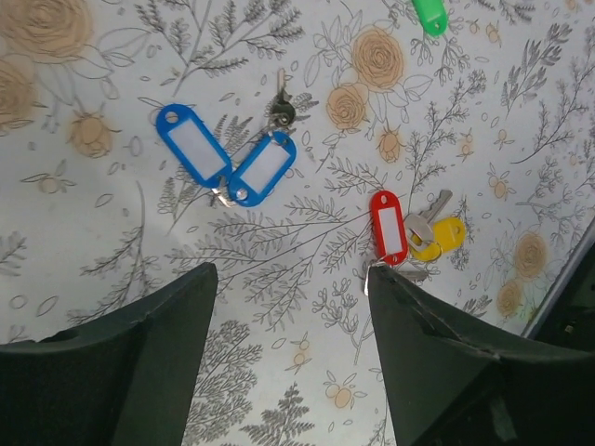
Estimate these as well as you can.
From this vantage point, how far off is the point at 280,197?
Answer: roughly 0.211 metres
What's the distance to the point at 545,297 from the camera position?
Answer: roughly 0.309 metres
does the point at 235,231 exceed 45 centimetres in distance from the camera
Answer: nope
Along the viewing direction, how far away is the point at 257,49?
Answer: roughly 0.202 metres
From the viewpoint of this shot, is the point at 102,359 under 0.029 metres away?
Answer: nope
